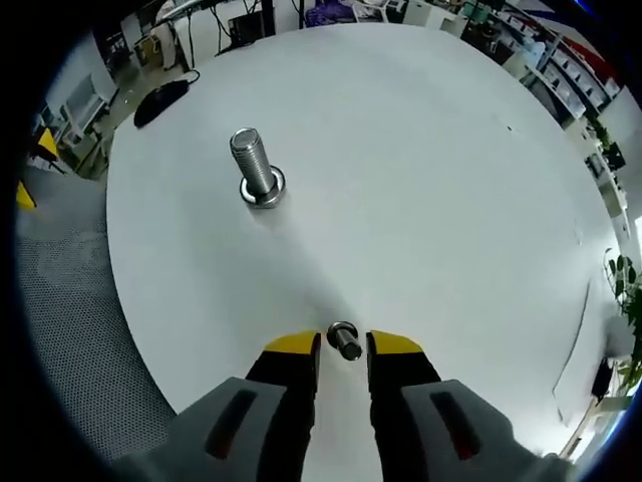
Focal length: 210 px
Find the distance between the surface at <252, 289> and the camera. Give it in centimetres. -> 14.0 centimetres
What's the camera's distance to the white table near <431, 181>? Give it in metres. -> 0.179 metres
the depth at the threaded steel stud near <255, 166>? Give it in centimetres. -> 11.8 centimetres
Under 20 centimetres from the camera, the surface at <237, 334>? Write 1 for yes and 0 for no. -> 1
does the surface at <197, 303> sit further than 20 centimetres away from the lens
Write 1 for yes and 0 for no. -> 0
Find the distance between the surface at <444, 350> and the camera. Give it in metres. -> 0.134 metres
